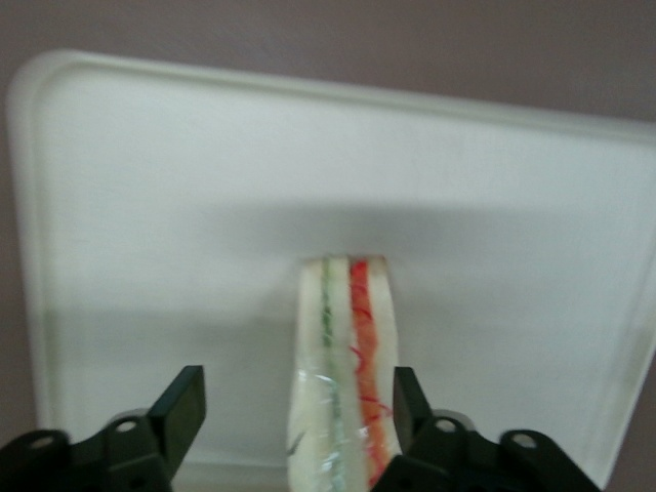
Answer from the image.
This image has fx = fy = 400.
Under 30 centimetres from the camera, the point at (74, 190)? Yes.
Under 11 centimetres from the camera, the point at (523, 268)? No.
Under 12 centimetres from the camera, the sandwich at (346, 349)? No.
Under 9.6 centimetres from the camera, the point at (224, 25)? No.
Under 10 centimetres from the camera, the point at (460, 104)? No.
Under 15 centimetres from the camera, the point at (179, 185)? No.
